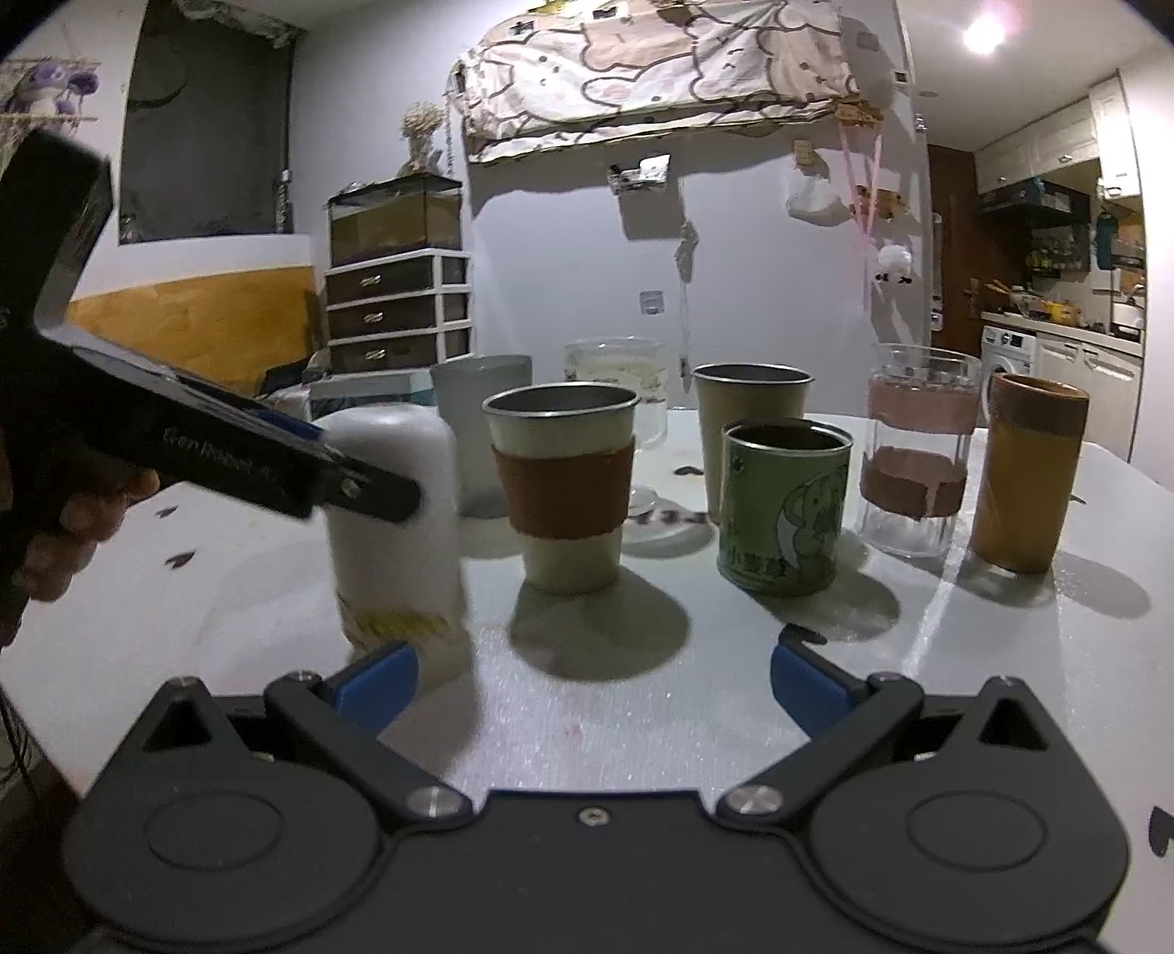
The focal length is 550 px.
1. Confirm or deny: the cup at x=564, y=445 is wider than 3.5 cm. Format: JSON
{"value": true}
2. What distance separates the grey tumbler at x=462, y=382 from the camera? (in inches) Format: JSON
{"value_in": 14.2}
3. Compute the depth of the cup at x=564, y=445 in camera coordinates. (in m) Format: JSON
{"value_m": 0.258}
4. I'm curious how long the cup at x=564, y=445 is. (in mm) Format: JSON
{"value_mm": 124}
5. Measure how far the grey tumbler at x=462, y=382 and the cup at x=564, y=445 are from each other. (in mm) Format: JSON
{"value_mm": 140}
